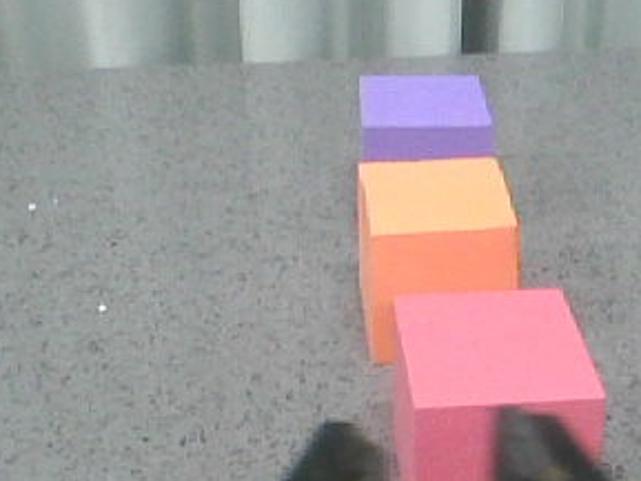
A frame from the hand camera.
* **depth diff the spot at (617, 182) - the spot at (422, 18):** -0.161 m
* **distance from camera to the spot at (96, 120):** 0.653 m
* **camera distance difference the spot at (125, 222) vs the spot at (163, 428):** 0.136 m
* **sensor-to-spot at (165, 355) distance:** 0.454 m
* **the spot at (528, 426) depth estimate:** 0.109 m
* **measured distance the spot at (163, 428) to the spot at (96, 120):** 0.286 m
